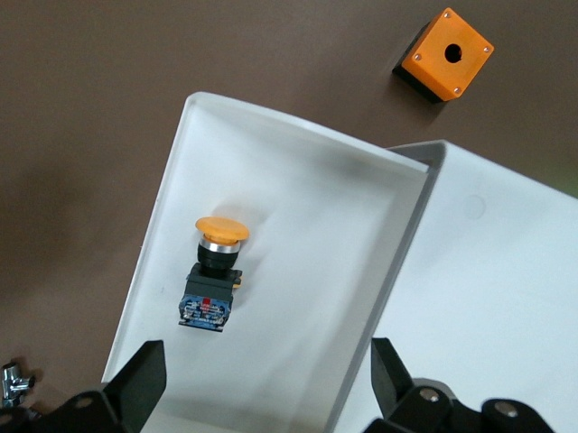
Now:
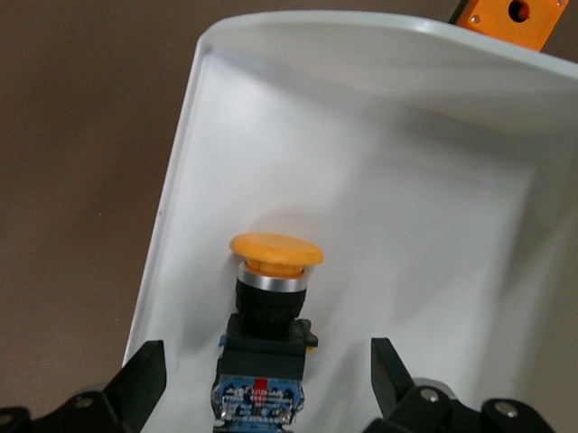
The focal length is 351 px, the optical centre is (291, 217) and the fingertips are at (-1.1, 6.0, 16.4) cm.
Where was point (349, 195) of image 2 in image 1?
[275, 198]
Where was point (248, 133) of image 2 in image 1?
[216, 156]
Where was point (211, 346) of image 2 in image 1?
[183, 280]
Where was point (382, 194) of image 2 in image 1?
[297, 200]
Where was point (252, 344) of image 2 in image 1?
[204, 280]
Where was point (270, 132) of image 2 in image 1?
[230, 156]
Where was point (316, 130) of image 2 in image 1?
[259, 157]
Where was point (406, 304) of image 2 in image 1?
[305, 267]
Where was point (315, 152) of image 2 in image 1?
[257, 171]
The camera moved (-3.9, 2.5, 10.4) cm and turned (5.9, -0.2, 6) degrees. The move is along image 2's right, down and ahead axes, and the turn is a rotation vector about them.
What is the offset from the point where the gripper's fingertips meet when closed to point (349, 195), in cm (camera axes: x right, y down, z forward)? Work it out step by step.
In image 1: (275, 198)
Lens distortion: small
Without the rotation = (275, 198) rotated by (-5.9, 0.2, -6) degrees = (276, 236)
Shift in x = 276 - 349 = -73 px
Pixels from centre = 276 - 291 = -15 px
Depth = (focal length * move right - pixels from centre * move ahead) / shift = (351 * (-3.9) - (-15) * 10.4) / (-73) = (-1368.9 - (-156)) / (-73) = -1212.9 / (-73) = 16.6 cm
Right of the camera = (x - centre x) * depth / focal length = (349 - 291) * 16.6 / 351 = 2.7 cm
Down from the camera = (y - centre y) * depth / focal length = (195 - 217) * 16.6 / 351 = -1.0 cm
Offset = (right, down, depth) - fingertips = (2.7, -1.0, 16.6) - (-1.1, 6.0, 16.4) = (3.8, -7.0, 0.2) cm
Between the fingers? no
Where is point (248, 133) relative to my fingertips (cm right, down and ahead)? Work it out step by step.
In image 1: (216, 156)
Lens distortion: small
Without the rotation = (216, 156) rotated by (-5.9, 0.2, -6) degrees = (214, 201)
Shift in y = 201 - 133 = 68 px
Pixels from centre = 201 - 217 = -16 px
Depth = (focal length * move down - pixels from centre * move ahead) / shift = (351 * 2.5 - (-16) * 10.4) / 68 = (877.5 - (-166.4)) / 68 = 1043.9 / 68 = 15.4 cm
Right of the camera = (x - centre x) * depth / focal length = (248 - 291) * 15.4 / 351 = -1.9 cm
Down from the camera = (y - centre y) * depth / focal length = (133 - 217) * 15.4 / 351 = -3.7 cm
Offset = (right, down, depth) - fingertips = (-1.9, -3.7, 15.4) - (-1.1, 6.0, 16.4) = (-0.8, -9.7, -1.0) cm
Between the fingers? no
